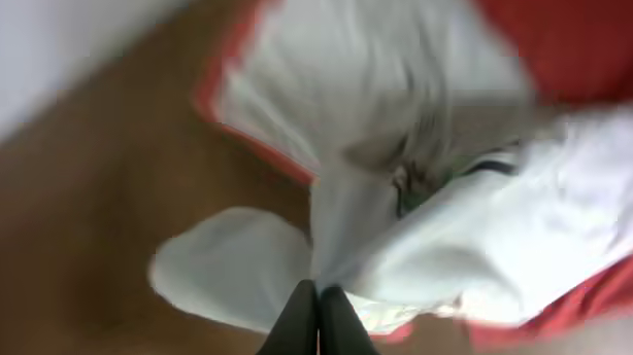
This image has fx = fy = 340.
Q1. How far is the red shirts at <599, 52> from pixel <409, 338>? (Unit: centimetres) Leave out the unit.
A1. 32.8

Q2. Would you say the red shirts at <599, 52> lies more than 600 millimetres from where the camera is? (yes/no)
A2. No.

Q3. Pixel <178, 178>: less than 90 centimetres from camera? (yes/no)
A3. Yes.

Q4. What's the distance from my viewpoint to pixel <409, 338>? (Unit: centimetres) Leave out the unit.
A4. 36.5

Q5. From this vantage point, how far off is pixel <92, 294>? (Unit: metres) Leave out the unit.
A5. 0.496

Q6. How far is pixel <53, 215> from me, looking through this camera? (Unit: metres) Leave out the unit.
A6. 0.513

